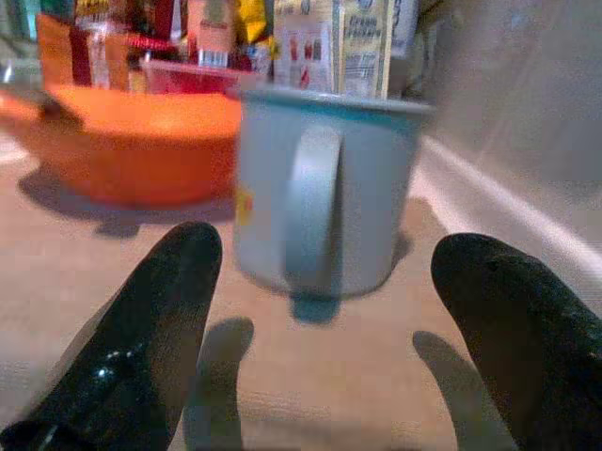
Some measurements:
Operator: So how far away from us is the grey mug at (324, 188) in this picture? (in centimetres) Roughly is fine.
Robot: 12cm
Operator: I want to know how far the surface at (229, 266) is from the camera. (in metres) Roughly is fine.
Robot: 0.17m
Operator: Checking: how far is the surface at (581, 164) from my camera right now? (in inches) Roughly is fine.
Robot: 7in
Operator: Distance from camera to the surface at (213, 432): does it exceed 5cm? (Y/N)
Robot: Y
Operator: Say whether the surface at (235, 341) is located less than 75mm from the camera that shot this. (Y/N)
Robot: N
